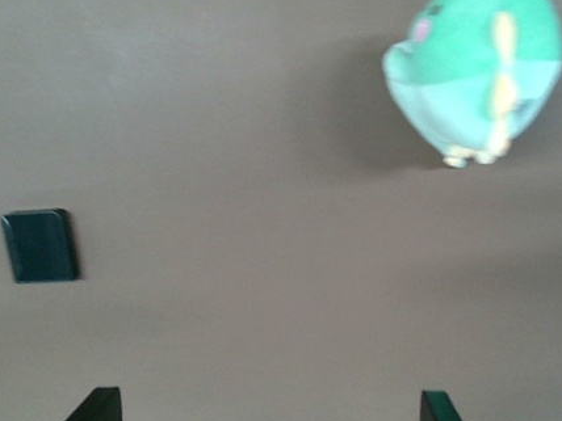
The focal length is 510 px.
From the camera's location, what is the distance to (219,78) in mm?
530

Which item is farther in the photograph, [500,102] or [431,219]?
[431,219]

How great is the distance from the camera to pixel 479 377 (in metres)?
0.56

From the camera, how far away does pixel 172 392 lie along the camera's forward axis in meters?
0.62

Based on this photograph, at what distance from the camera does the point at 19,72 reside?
1.828 feet

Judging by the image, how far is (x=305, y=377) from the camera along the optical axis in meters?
0.59

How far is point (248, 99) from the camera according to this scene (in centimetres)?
53.1

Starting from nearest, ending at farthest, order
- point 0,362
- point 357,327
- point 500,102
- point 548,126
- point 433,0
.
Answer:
point 500,102 → point 433,0 → point 548,126 → point 357,327 → point 0,362

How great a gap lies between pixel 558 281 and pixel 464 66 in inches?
12.40

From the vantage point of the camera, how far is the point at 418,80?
370 millimetres

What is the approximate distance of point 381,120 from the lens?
51.7 centimetres

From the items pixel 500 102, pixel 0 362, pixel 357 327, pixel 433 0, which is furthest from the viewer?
pixel 0 362

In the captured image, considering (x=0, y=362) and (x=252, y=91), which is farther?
(x=0, y=362)

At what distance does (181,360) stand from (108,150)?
10.13 inches

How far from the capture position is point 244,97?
1.742 feet

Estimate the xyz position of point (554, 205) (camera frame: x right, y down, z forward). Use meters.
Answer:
(0.285, -0.006, 0.512)

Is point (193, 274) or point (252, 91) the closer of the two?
point (252, 91)

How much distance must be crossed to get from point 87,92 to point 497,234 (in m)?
0.46

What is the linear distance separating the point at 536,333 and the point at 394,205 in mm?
216

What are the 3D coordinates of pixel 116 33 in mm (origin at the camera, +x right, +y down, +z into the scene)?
(-169, -183, 534)

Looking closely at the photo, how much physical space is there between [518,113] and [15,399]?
66.0 cm

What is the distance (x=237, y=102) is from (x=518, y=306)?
0.37 m

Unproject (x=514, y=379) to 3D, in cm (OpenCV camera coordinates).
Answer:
(26.5, 19.3, 55.9)
